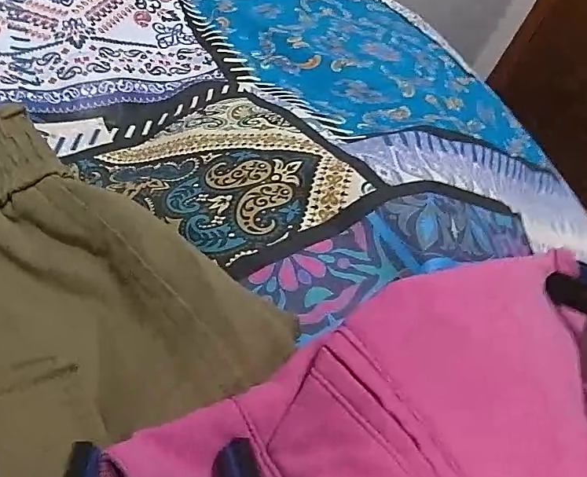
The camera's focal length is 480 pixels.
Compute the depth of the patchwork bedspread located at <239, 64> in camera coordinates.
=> Around 307mm.
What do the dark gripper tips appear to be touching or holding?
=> They appear to be touching or holding the pink garment.
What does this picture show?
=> An olive-green garment and a pink garment lie on a colorful patchwork-patterned cloth, with dark gripper tips at the edges of the view.
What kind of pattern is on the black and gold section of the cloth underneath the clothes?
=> It has a paisley pattern with curling, ornate swirls.
